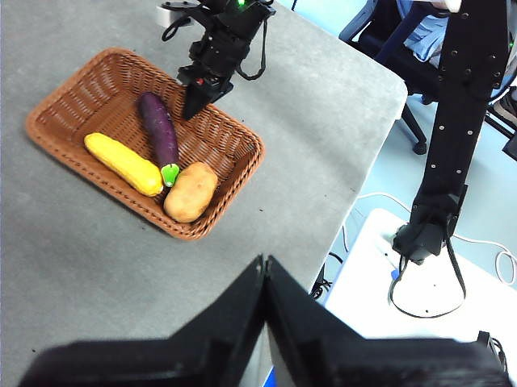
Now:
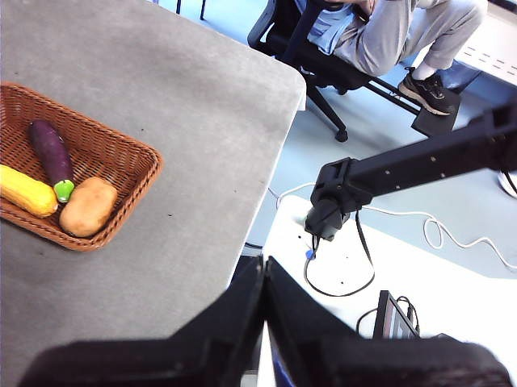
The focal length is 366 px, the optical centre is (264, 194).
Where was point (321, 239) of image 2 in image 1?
[410, 261]
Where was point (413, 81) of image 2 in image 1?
[511, 102]
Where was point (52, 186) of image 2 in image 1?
[159, 168]
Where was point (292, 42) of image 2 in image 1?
[388, 45]
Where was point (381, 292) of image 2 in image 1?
[481, 333]
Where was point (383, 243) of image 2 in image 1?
[475, 276]
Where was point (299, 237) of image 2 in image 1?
[385, 255]
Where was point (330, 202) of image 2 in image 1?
[434, 227]
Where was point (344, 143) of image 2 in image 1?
[421, 156]
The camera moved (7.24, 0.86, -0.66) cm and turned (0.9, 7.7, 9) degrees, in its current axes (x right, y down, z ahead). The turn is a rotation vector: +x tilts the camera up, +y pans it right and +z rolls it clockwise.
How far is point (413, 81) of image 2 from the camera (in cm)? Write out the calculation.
In image 1: (511, 102)
Lens distortion: small
Corrected for the turn = (511, 102) rotated by (-0.9, -7.7, -9) degrees = (429, 84)
Parallax in x = 429 - 413 = 16 px
Pixels from centre = 429 - 264 = 165 px
Depth = (focal length · move right - pixels from centre · move ahead) / parallax = (366 · 7.24 - 165 · (-0.66)) / 16 = (2649.84 - (-108.9)) / 16 = 2758.74 / 16 = 172.4 cm
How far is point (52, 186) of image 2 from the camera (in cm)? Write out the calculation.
In image 1: (159, 168)
Lens distortion: small
Corrected for the turn = (159, 168) rotated by (-0.9, -7.7, -9) degrees = (101, 194)
Parallax in x = 101 - 52 = 49 px
Pixels from centre = 101 - 264 = -163 px
Depth = (focal length · move right - pixels from centre · move ahead) / parallax = (366 · 7.24 - (-163) · (-0.66)) / 49 = (2649.84 - 107.58) / 49 = 2542.26 / 49 = 51.9 cm
